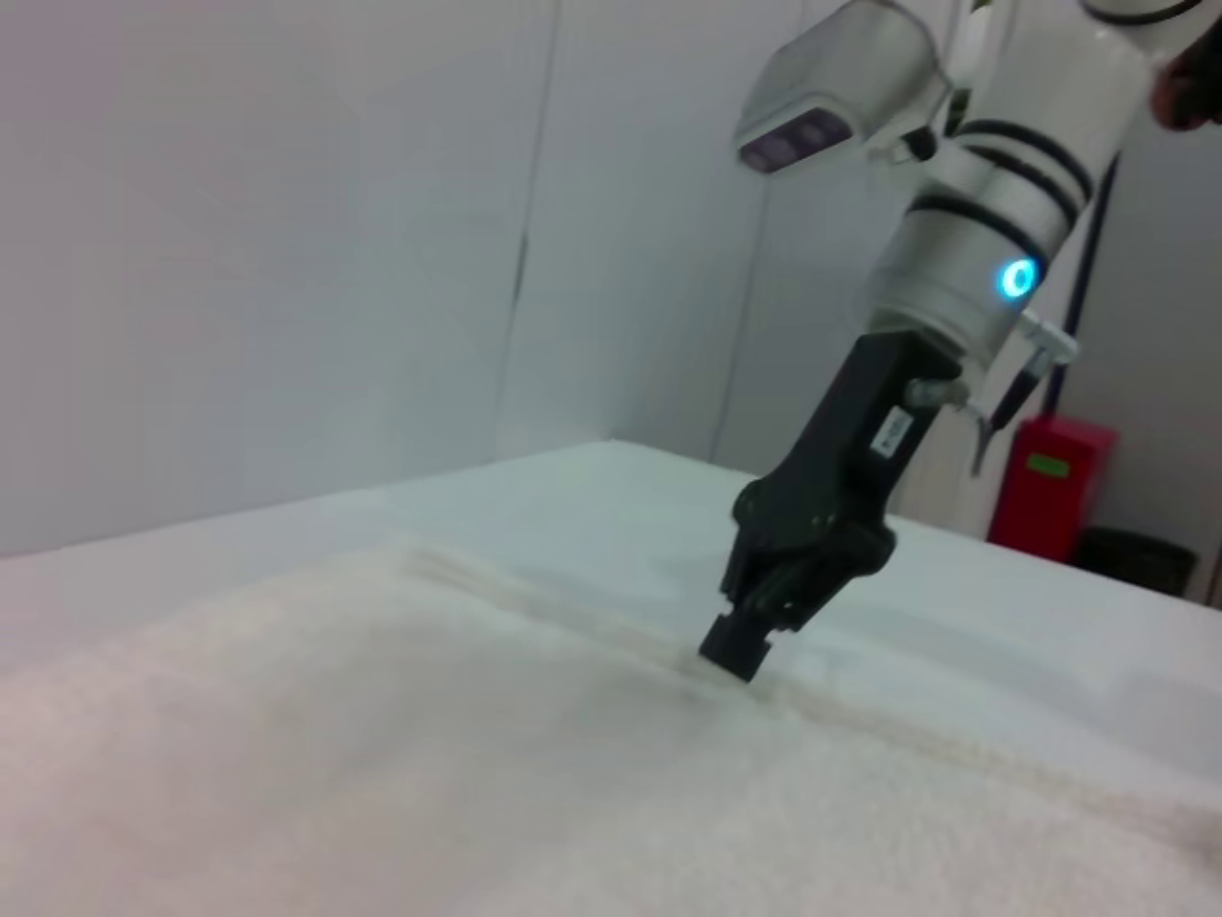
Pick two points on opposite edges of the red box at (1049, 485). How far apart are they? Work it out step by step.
Real size ≈ 19.2 cm
Endpoints: (1007, 473), (1093, 499)
Apparent size = sqrt((1093 - 1007)^2 + (499 - 473)^2) = 90 px
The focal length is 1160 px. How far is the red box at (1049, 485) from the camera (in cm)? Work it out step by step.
Distance from the camera = focal length * real size / apparent size = 1160 * 19.2 / 90 = 247.5 cm
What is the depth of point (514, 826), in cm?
35.7
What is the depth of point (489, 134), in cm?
69.5
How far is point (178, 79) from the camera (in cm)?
50.2
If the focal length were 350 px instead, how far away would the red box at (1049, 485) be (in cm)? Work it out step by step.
Distance from the camera = focal length * real size / apparent size = 350 * 19.2 / 90 = 74.7 cm
